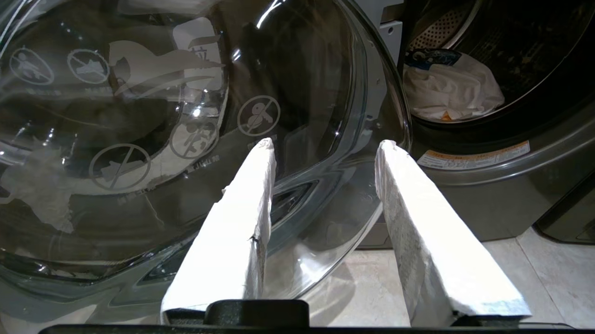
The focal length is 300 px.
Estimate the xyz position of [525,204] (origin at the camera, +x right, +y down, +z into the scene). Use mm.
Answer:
(574, 86, 751)

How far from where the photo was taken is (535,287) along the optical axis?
79.1cm

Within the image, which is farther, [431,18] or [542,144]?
[431,18]

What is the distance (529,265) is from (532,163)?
1.215 ft

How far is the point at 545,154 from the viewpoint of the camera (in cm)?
63.1

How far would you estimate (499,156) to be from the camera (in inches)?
25.26

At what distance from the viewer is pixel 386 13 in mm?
341

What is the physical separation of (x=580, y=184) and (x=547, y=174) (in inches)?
8.12

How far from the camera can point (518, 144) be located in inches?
24.90

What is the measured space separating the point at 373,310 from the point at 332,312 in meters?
0.104

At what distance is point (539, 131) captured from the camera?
61.9cm

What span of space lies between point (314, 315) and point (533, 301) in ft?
1.844

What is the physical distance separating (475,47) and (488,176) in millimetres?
518

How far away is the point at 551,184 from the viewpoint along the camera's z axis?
2.288ft

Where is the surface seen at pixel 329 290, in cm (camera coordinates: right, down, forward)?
(8.5, 30.7, 77.7)

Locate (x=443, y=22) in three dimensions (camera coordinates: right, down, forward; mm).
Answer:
(466, -470, 955)

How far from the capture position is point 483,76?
2.352 feet

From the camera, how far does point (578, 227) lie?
32.30 inches

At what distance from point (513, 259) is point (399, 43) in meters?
0.792

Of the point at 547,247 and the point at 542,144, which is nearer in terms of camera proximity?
the point at 542,144
